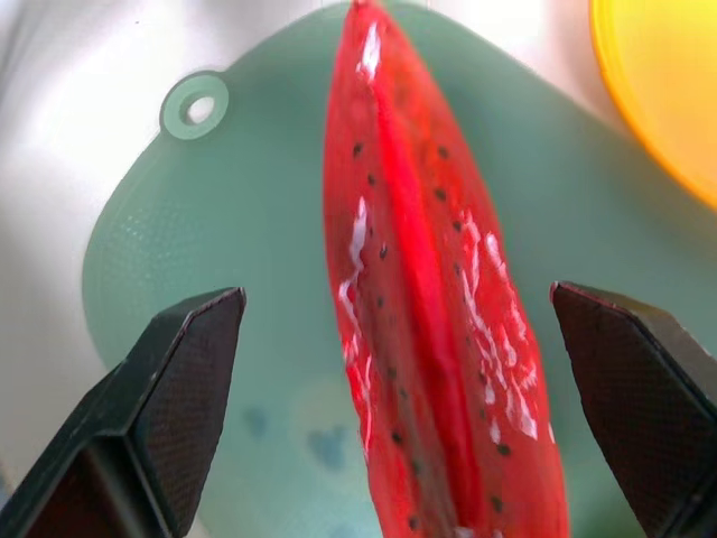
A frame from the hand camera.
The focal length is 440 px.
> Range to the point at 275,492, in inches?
6.7
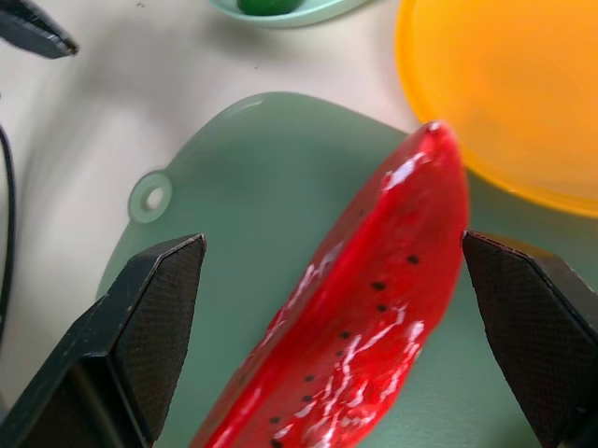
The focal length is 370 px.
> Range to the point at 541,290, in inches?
2.6
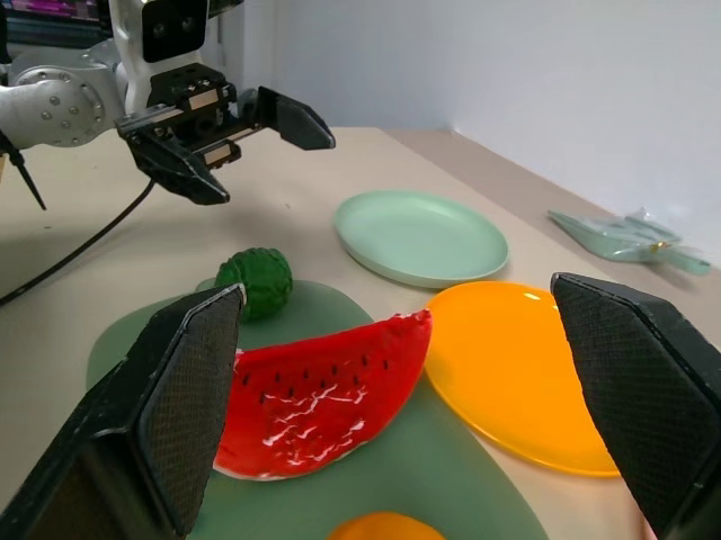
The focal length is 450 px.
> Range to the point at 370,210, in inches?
21.4
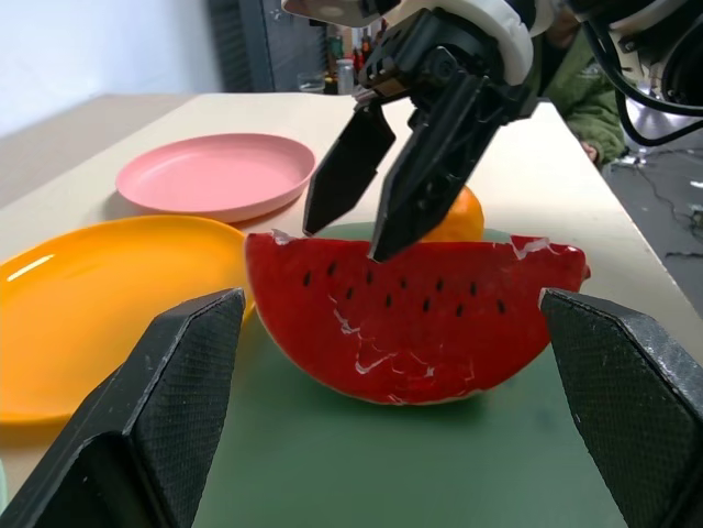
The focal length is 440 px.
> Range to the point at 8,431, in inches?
8.4
